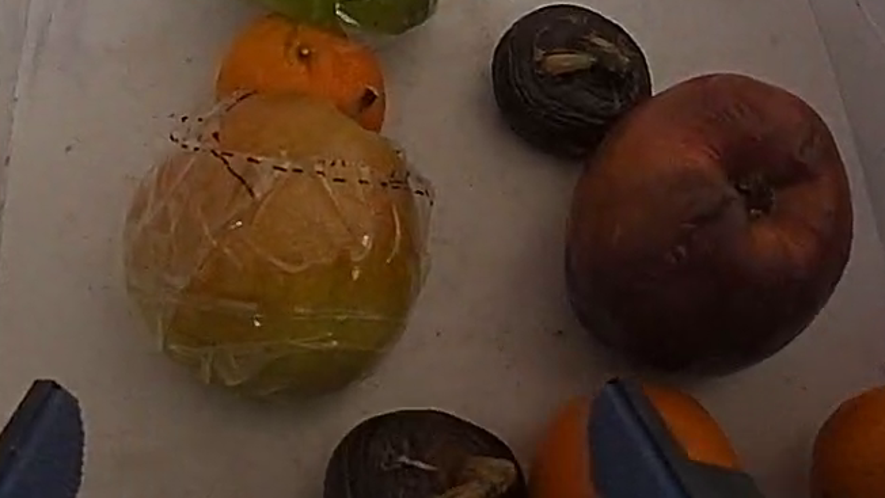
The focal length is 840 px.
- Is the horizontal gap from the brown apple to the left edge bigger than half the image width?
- yes
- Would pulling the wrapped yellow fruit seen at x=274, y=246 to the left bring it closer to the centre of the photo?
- no
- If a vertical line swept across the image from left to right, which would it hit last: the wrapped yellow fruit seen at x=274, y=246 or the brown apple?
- the brown apple
